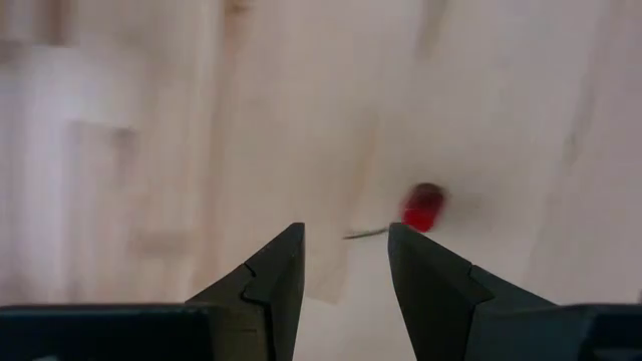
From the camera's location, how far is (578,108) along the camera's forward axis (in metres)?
0.14

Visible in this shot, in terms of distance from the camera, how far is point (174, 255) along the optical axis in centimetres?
19.3

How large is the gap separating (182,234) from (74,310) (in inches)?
6.54

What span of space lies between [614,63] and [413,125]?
88 mm

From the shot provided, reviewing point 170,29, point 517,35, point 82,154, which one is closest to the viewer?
point 517,35

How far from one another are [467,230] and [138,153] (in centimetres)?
18.4

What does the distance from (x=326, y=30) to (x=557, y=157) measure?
124 millimetres

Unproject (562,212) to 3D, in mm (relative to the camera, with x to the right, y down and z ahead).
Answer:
(114, 14, 153)

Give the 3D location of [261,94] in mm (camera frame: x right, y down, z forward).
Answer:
(-32, -46, 168)

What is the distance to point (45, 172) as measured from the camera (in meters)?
0.20

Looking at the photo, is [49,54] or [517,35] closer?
[517,35]

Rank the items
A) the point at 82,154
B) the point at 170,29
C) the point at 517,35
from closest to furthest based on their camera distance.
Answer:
1. the point at 517,35
2. the point at 170,29
3. the point at 82,154

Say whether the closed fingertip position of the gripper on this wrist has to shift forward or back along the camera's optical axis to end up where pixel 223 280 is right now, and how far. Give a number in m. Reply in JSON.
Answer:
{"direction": "back", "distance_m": 0.043}

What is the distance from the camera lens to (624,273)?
0.15 metres

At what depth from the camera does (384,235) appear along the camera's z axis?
0.557 ft

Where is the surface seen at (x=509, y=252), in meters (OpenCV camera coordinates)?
(0.092, 0.034, 0.160)

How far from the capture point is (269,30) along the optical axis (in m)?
0.16

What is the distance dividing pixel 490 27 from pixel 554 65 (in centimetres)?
3.3

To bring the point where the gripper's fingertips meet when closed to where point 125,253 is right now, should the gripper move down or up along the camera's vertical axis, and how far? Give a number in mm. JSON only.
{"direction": "down", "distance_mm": 24}

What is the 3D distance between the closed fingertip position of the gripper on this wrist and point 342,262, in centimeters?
7.1

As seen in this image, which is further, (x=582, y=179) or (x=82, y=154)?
(x=82, y=154)

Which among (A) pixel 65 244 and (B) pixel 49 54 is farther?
(A) pixel 65 244

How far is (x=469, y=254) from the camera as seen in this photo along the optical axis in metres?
0.16

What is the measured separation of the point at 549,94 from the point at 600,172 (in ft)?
0.14

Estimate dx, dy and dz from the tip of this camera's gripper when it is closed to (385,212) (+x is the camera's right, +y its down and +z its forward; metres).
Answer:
(0.022, -0.004, 0.058)

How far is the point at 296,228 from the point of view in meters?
0.10

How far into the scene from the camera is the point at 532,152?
15.1 centimetres
